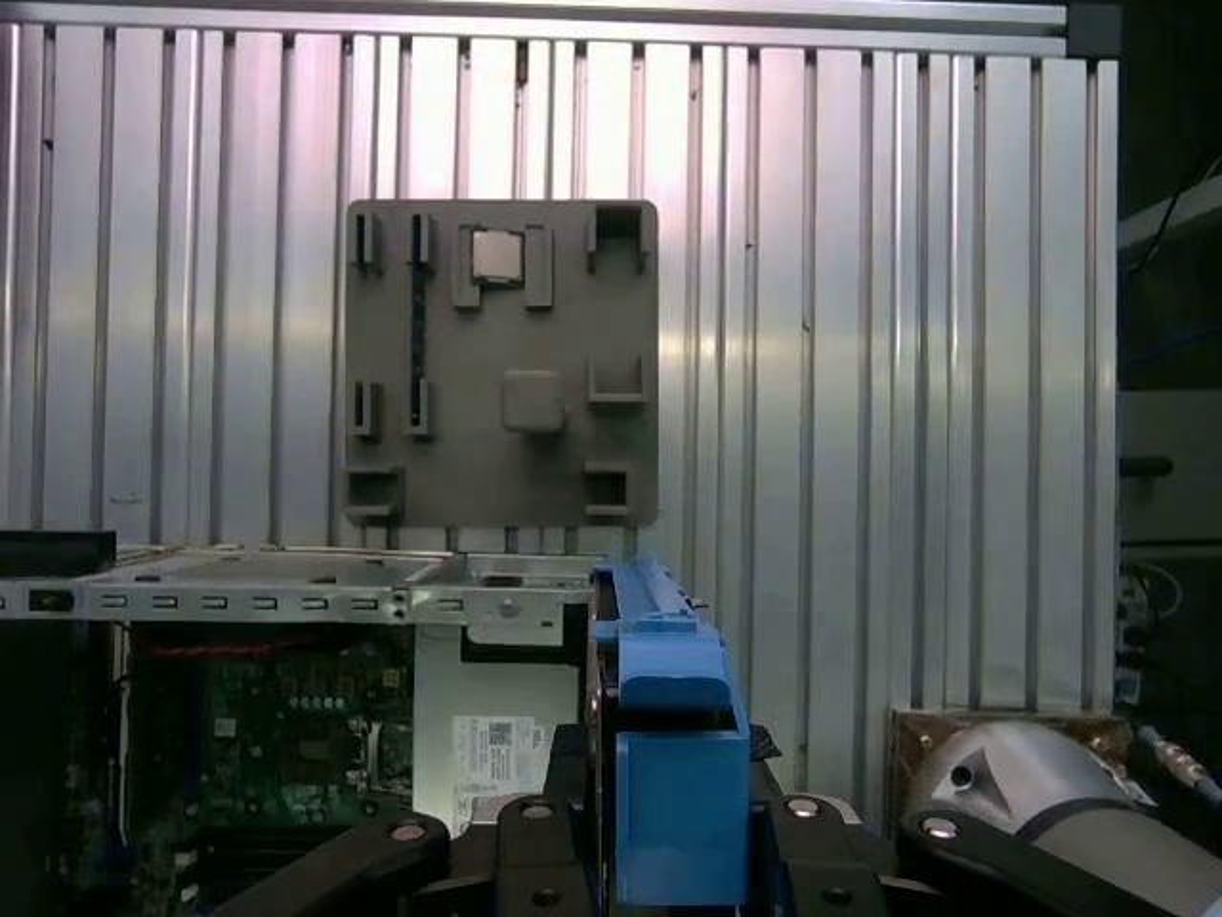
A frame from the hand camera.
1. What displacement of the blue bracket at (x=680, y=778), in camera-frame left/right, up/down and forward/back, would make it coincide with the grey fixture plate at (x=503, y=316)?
Left by 80 mm, up by 148 mm, forward by 389 mm.
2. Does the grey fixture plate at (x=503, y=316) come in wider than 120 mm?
Yep.
